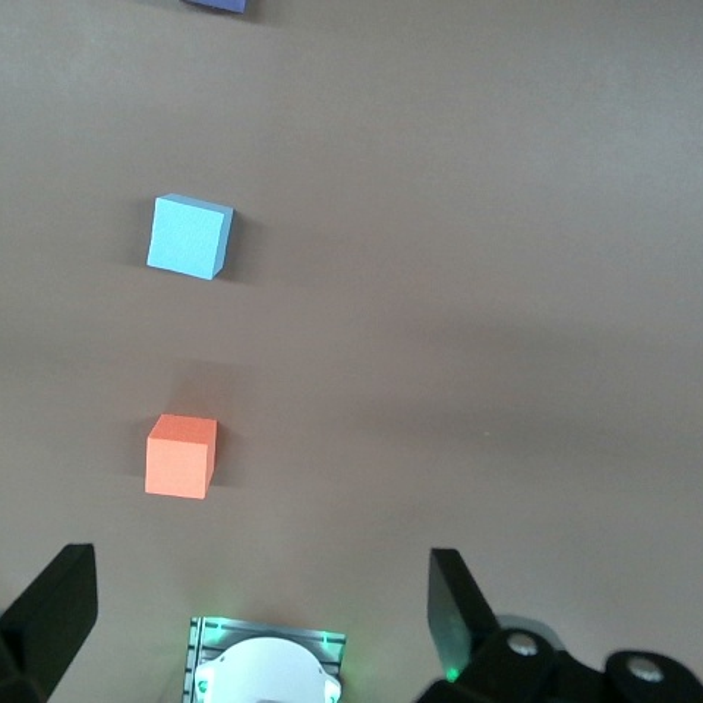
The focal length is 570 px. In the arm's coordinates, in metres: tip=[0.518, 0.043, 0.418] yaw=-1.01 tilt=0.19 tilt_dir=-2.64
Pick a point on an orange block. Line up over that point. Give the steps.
Orange block: at (182, 443)
Spot straight below the gripper: (294, 287)
Gap right in the picture ~ -0.113 m
Gap up in the picture ~ -0.144 m
Picture right, in the arm's axes = (cos(yaw), sin(yaw)) = (cos(-1.01), sin(-1.01)) = (0.532, -0.847)
Picture up, in the arm's axes = (-sin(yaw), cos(yaw)) = (0.847, 0.532)
Move = gap right * picture right + gap up * picture up = -0.113 * (0.532, -0.847) + (-0.144) * (0.847, 0.532) = (-0.182, 0.019) m
Target = tip + move = (0.518, 0.043) + (-0.182, 0.019) = (0.336, 0.062) m
Distance to move = sqrt((-0.182)**2 + 0.019**2) = 0.183 m
Lined up already (within 0.02 m)? 0.183 >= 0.02, so no
